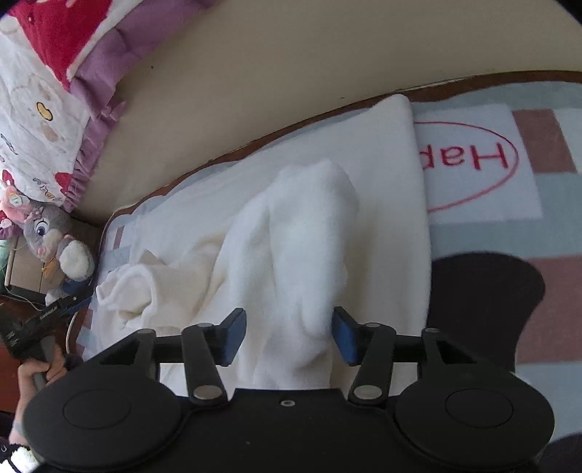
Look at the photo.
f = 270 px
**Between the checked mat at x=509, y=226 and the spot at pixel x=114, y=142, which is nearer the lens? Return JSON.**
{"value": "checked mat at x=509, y=226"}

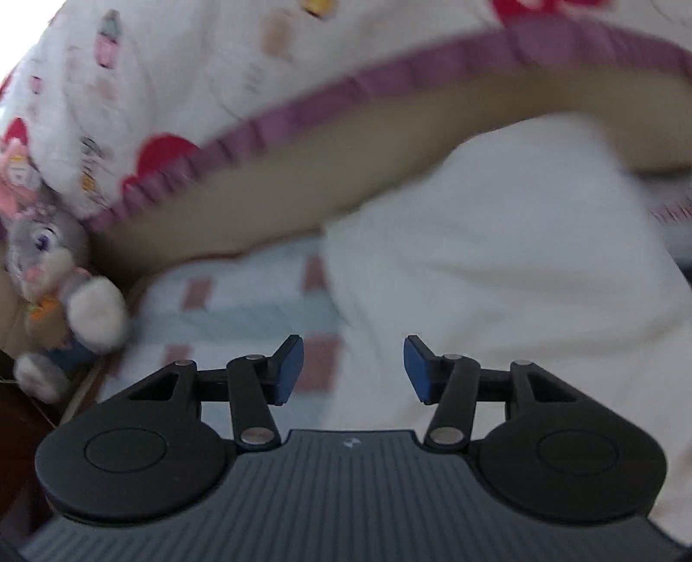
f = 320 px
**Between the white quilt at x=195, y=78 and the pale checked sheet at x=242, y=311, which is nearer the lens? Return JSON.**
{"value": "white quilt"}

